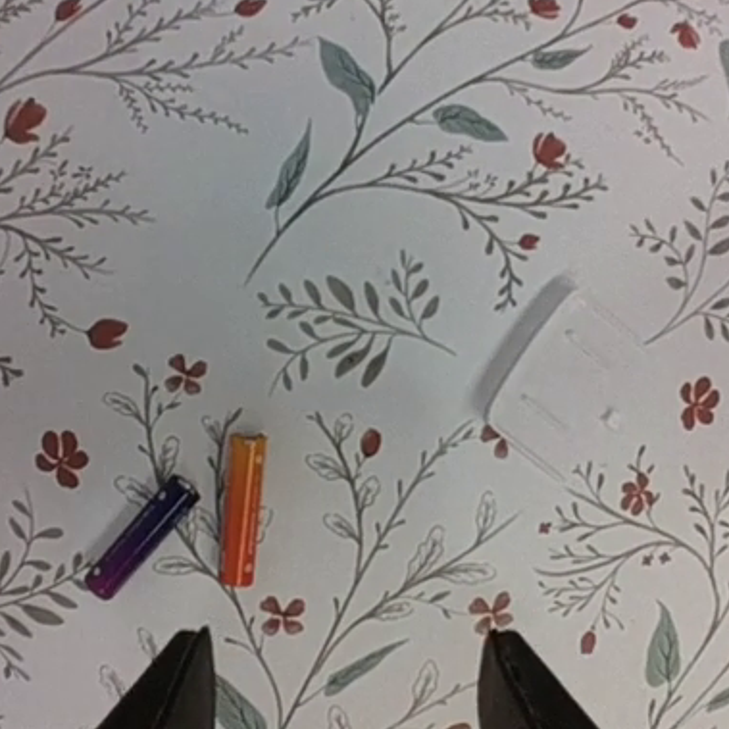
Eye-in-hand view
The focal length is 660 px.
[request] Does the TCP fall short of the dark purple battery located at column 174, row 499 after 10cm along its heading?
[reply] No.
[request] From the wrist camera view, how far is the orange battery located at column 247, row 452 from the fingertips?
[reply] It's 8.7cm.
[request] Could you work out how far sideways the hand needs to shift to line up with the dark purple battery located at column 174, row 499?
[reply] Roughly 4.8cm left for the dark purple battery located at column 174, row 499.
